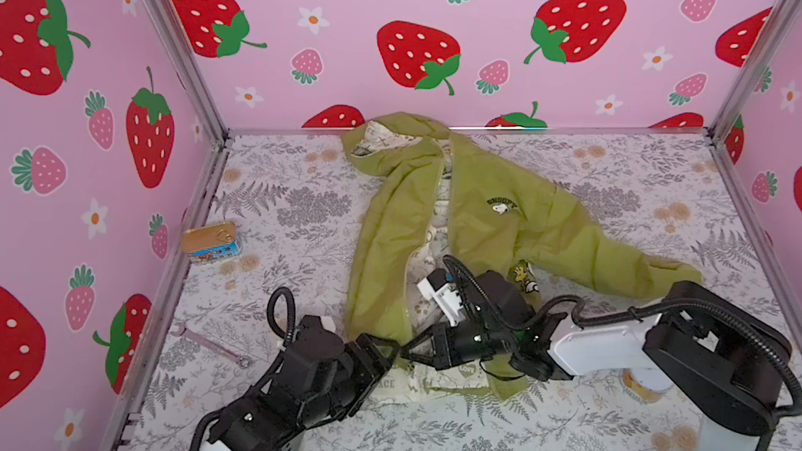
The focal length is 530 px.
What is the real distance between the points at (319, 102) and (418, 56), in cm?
26.6
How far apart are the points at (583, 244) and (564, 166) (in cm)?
26.5
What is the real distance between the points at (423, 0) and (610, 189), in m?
0.56
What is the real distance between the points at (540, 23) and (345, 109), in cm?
48.8
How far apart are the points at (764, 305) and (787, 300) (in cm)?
9.4
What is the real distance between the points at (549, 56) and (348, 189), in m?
0.52
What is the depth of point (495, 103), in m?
1.21
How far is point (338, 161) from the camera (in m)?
1.20
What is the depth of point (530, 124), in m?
1.28
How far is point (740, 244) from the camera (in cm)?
104.9
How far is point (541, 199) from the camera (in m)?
1.05
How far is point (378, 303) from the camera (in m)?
0.89
